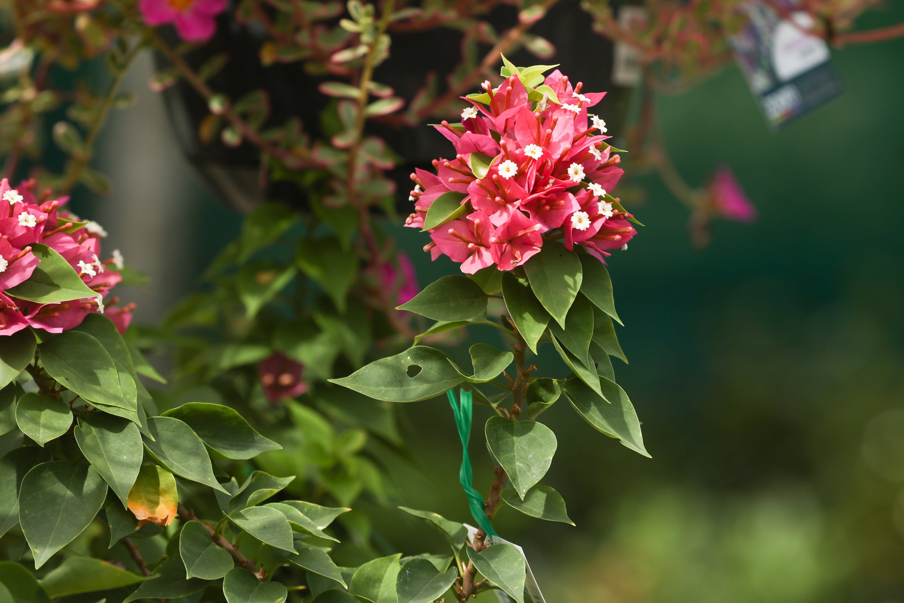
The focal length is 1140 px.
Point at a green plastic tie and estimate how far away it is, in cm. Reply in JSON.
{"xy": [465, 458], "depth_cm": 63.0}
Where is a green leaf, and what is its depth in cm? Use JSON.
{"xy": [405, 376], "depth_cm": 59.1}
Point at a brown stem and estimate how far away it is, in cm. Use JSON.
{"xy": [222, 543], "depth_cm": 61.4}
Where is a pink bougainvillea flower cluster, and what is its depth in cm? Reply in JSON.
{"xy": [525, 176], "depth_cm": 58.5}
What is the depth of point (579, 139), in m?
0.593
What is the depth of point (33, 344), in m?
0.589
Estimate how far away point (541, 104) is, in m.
0.595
